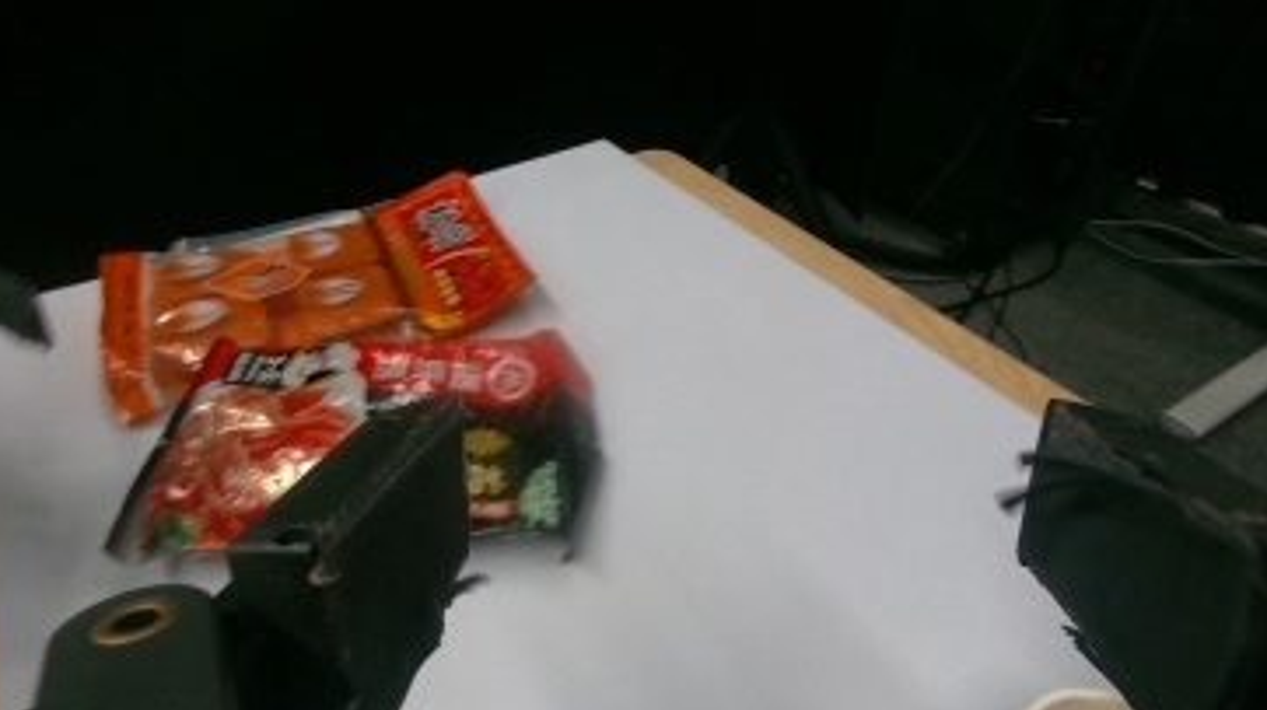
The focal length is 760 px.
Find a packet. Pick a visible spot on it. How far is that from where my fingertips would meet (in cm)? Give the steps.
Where the fingertips would meet: pixel (730, 452), depth ≈ 11.2 cm
Packet: pixel (390, 271), depth ≈ 51.7 cm
Forward = object depth - fingertip depth = 51.7 - 11.2 = 40.5 cm
Right of the fingertips ≈ -19.9 cm
Down from the fingertips ≈ -10.0 cm
Total distance = √(forward² + right² + down²) = √(40.5² + (-19.9)² + (-10.0)²) = 46.2 cm
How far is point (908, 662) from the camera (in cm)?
32.5
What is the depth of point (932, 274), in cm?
169.1
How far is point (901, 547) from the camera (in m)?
0.371
